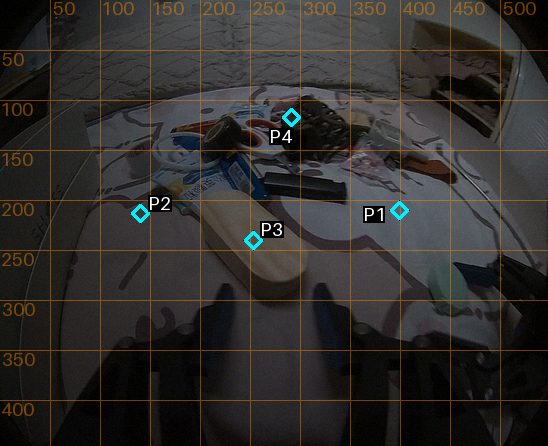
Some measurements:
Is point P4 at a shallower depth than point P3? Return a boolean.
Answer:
false
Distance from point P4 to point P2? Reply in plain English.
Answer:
Approximately 0.187 m.
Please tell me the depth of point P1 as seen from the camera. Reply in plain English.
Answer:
That's 0.180 m.
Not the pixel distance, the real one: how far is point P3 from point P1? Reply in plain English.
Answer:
Best guess: 0.152 m.
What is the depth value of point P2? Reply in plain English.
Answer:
It's 0.168 m away.
